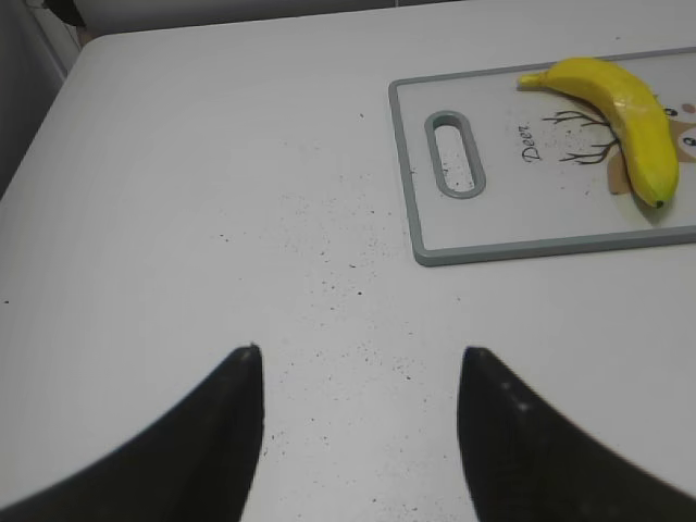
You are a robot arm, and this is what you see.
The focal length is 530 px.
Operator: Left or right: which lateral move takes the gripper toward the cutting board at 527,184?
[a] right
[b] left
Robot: [a]
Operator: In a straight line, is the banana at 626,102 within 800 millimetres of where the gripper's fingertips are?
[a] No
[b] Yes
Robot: [b]
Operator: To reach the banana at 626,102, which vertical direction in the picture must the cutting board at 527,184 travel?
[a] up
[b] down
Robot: [a]
